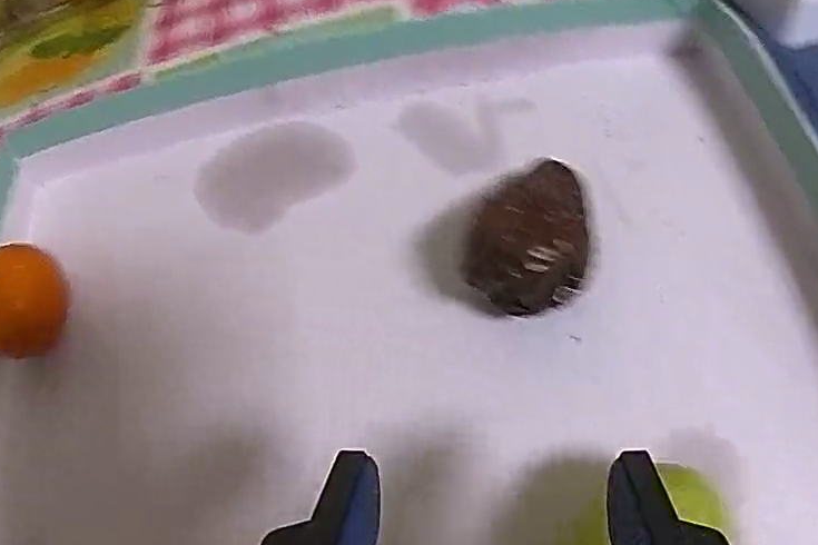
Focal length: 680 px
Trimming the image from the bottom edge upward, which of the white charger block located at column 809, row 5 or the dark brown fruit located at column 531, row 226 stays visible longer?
The white charger block
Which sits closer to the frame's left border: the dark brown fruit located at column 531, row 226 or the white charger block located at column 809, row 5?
The dark brown fruit
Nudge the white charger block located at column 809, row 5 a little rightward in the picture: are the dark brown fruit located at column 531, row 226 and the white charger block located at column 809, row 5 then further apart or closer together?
Further apart
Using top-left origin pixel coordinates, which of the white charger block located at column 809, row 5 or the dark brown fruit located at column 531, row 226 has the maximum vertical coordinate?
The dark brown fruit
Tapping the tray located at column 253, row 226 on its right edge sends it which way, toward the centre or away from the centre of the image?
Away from the centre
